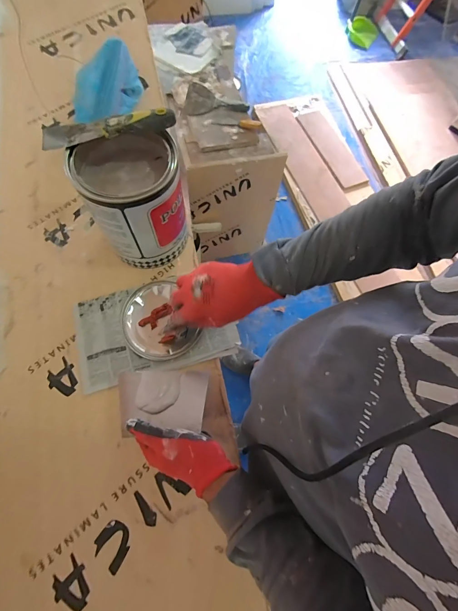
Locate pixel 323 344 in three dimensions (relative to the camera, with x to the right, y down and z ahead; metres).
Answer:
(0.095, 0.040, 0.292)

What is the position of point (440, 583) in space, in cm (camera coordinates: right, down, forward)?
(10.5, 13.8, 14.4)

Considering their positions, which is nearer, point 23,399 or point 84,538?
point 84,538

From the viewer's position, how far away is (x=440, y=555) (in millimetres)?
147

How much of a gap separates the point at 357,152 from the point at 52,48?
178.3cm

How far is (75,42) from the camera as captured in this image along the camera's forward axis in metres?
0.817

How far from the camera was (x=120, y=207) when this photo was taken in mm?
413

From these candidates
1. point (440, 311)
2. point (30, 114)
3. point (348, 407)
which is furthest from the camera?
point (30, 114)

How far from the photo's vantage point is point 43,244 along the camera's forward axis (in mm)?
598

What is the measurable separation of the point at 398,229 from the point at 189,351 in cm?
37.7

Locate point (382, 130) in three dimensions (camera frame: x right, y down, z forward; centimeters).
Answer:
(105.2, -119.9, 199.2)

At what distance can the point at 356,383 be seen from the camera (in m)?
0.248

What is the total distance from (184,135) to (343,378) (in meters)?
1.094

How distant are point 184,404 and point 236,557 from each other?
8.02 inches

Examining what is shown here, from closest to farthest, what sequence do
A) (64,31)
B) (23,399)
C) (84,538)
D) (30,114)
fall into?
(84,538)
(23,399)
(30,114)
(64,31)

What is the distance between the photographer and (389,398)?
0.731 feet

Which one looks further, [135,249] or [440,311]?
[135,249]

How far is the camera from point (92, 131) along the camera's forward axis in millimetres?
431

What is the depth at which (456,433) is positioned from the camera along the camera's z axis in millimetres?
173

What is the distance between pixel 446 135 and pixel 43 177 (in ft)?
7.867

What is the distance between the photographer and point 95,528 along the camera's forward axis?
446 millimetres

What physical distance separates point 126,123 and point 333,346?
0.420m

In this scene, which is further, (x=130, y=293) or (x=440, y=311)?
(x=130, y=293)
